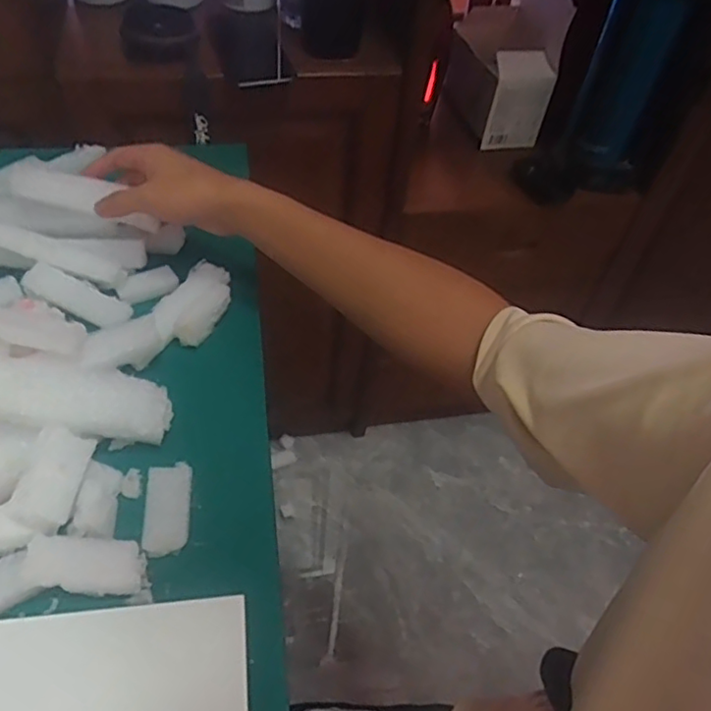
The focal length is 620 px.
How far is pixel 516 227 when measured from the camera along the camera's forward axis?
3.336 feet

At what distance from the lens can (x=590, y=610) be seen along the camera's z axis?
112.3cm

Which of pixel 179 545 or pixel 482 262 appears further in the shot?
pixel 482 262

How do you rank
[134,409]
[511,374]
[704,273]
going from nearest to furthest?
[511,374] < [134,409] < [704,273]

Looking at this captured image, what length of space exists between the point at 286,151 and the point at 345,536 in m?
0.75

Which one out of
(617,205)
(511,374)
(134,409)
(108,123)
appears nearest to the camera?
(511,374)

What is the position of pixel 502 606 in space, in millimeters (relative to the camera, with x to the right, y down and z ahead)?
(274, 469, 1153)

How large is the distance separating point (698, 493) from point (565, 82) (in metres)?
0.92

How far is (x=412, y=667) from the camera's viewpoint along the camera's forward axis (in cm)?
107.7

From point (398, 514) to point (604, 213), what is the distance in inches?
27.05

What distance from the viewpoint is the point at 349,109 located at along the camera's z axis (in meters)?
0.82

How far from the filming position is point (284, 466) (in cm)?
134.1

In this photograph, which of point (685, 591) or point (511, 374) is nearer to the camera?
point (685, 591)

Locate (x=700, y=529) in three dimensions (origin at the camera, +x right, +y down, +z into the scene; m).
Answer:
(0.156, 0.079, 0.282)

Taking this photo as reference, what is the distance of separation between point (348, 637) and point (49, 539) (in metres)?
0.83

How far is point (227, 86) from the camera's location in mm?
741

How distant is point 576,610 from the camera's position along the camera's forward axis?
1.13 m

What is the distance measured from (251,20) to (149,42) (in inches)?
5.47

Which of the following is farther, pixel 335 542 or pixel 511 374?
pixel 335 542

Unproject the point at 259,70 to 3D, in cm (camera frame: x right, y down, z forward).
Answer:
(-11.6, -34.5, 76.7)

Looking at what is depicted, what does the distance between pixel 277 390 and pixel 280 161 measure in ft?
1.86

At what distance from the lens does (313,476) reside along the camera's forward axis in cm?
132.8

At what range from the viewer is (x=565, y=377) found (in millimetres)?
360
